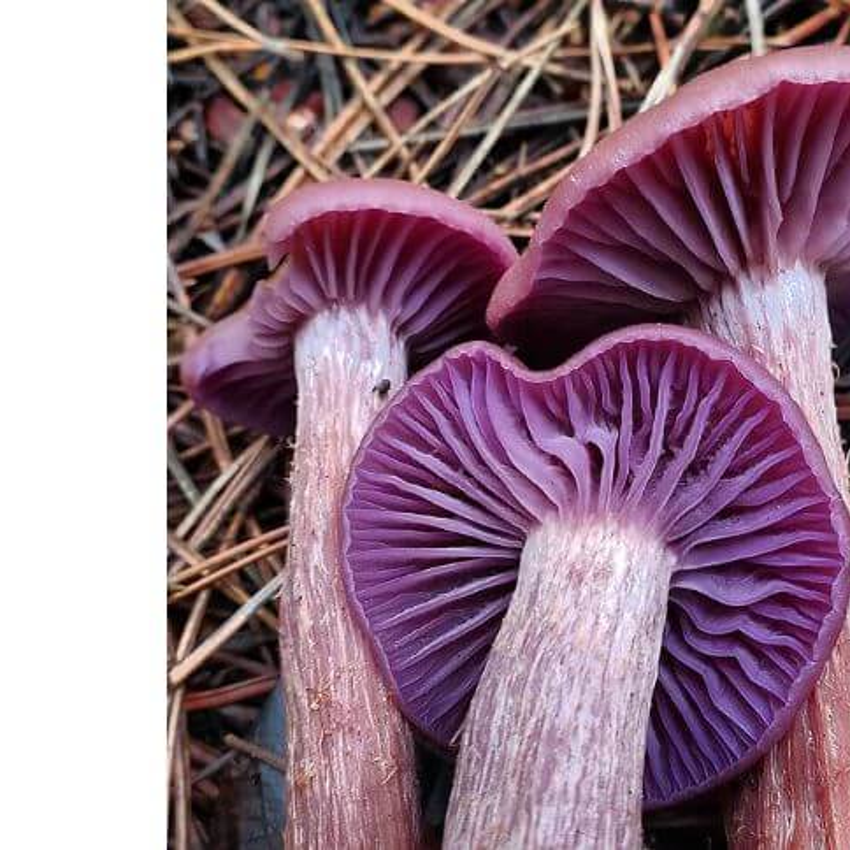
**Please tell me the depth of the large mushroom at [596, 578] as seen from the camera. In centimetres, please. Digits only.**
11

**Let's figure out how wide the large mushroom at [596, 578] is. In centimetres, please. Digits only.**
4

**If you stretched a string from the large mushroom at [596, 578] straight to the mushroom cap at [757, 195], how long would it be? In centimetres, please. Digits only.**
3

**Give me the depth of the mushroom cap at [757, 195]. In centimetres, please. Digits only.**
11

